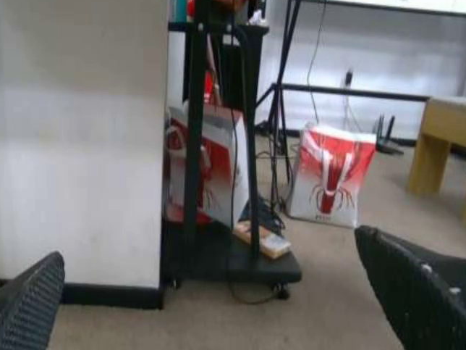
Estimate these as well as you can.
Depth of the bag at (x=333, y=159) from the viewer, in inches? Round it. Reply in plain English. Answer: The range from the camera to the bag at (x=333, y=159) is 57 in.
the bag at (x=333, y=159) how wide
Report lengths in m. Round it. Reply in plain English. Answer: The physical width of the bag at (x=333, y=159) comes out to 0.29 m.
